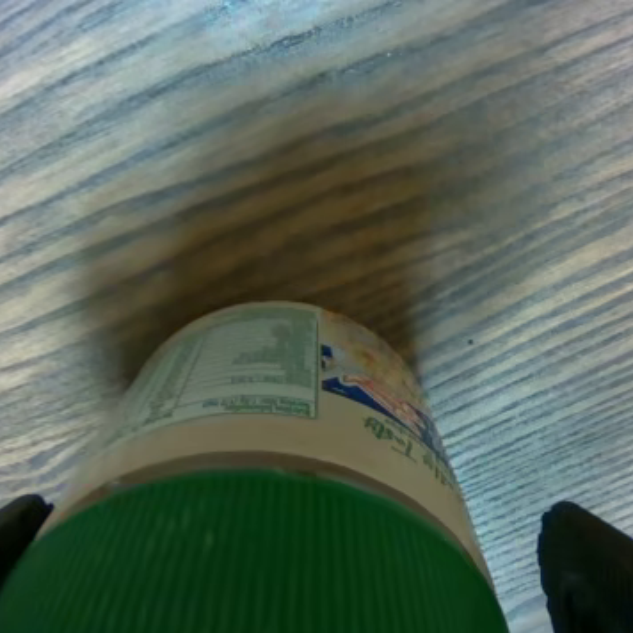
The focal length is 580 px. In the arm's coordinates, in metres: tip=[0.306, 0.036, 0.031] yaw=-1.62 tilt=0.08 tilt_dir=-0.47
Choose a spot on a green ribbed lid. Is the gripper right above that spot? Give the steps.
Green ribbed lid: pixel (265, 536)
Where the gripper would land: (306, 408)
Offset right in the image ~ -0.005 m
Offset up in the image ~ 0.022 m, after correcting for the viewing angle (in raw pixels, the point is below the landing spot)
Image right, in the arm's axes = (cos(yaw), sin(yaw)) = (cos(-1.62), sin(-1.62)) = (-0.049, -0.999)
Image up, in the arm's axes = (-sin(yaw), cos(yaw)) = (0.999, -0.049)
Move = offset right * image right + offset up * image up = -0.005 * (-0.049, -0.999) + 0.022 * (0.999, -0.049) = (0.022, 0.004) m
Goal = tip + move = (0.306, 0.036) + (0.022, 0.004) = (0.328, 0.040) m
Distance to move = sqrt(0.022**2 + 0.004**2) = 0.022 m
Lined up (within 0.02 m)? 0.022 >= 0.02, so no
